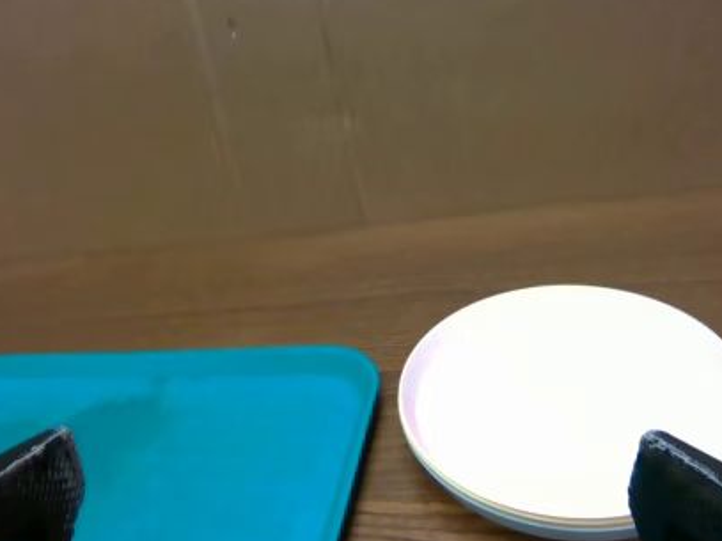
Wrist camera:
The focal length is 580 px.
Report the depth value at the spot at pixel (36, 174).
72.7 centimeters, roughly.
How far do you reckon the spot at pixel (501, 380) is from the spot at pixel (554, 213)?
Looks like 27.5 centimeters.
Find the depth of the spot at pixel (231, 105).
The depth is 62.9 centimeters.
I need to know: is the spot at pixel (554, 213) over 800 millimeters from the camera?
No.
